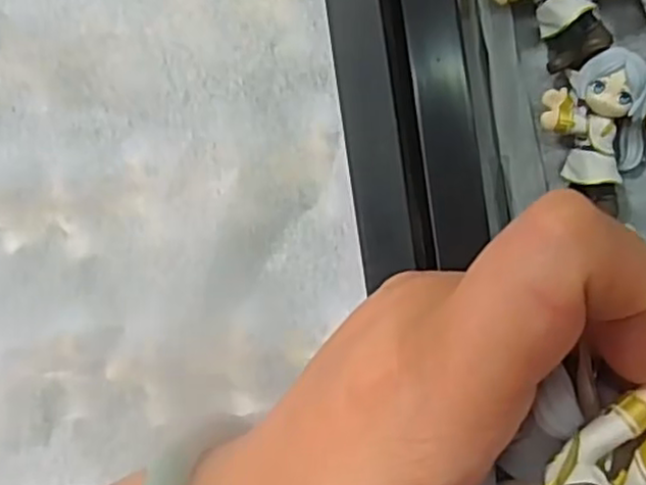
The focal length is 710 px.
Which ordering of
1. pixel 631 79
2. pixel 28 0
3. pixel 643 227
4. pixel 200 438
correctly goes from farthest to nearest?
pixel 28 0 > pixel 643 227 > pixel 631 79 > pixel 200 438

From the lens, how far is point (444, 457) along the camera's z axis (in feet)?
0.357

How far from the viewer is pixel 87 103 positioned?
0.974 ft

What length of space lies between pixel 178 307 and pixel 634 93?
0.192 m

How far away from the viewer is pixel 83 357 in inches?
12.30

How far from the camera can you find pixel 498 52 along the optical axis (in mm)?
262

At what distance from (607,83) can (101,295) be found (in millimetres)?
218

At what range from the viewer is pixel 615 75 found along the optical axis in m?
0.242

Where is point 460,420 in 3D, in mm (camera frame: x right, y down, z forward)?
(21, 27, 108)

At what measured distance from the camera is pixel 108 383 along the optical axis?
311 mm

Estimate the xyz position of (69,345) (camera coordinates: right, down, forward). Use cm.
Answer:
(-10.4, 4.3, 31.2)

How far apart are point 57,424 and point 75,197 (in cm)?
9.6

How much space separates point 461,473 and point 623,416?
31 millimetres

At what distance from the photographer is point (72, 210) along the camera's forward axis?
0.310 metres

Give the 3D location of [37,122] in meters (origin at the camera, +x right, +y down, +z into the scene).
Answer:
(-0.116, -0.050, 0.308)

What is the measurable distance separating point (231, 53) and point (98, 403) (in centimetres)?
15.6

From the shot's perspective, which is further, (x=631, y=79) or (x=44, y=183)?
(x=44, y=183)

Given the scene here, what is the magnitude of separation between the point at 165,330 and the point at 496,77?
0.537 feet

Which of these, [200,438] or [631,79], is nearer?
[200,438]

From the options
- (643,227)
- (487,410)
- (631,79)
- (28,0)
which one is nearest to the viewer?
(487,410)

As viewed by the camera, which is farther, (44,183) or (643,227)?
(44,183)

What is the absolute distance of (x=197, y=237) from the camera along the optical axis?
286 mm

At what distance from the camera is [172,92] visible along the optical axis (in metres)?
0.279
